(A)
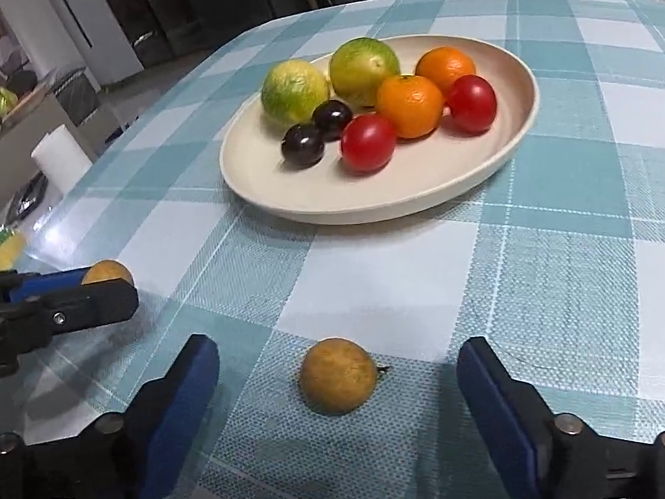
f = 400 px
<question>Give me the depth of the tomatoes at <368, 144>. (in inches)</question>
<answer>7.9</answer>
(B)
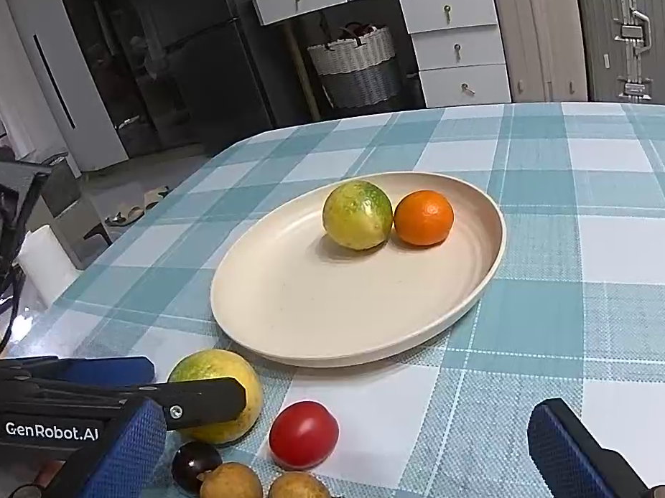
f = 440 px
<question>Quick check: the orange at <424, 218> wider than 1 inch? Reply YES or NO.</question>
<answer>YES</answer>
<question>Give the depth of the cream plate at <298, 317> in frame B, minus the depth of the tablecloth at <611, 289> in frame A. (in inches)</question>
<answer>5.7</answer>
